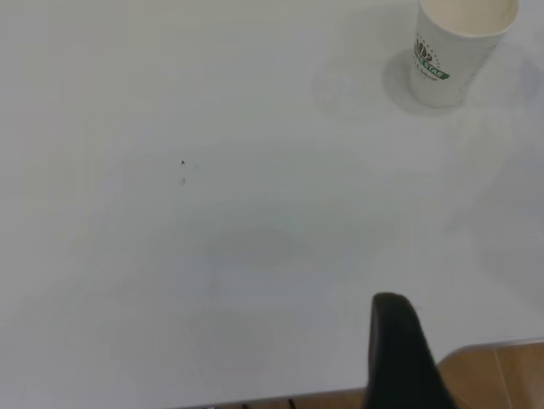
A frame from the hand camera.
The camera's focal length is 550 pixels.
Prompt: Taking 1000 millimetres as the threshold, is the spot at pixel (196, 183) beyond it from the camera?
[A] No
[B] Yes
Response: [A]

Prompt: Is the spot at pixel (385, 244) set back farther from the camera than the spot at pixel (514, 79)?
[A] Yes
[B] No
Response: [B]

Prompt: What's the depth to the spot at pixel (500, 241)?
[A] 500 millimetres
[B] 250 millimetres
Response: [A]

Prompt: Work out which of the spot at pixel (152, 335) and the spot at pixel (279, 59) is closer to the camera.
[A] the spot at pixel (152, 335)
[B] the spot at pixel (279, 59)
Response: [A]

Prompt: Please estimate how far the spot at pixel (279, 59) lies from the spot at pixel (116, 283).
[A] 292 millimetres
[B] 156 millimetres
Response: [A]

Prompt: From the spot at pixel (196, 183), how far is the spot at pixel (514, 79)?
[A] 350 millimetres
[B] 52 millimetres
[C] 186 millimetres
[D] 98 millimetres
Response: [A]

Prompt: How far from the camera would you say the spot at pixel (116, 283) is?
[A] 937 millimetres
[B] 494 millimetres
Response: [B]

